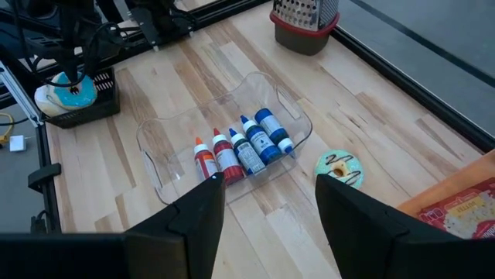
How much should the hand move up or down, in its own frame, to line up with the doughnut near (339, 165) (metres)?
0.139 metres down.
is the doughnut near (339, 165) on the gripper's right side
Yes.
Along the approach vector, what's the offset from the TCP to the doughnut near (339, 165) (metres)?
0.300 metres.
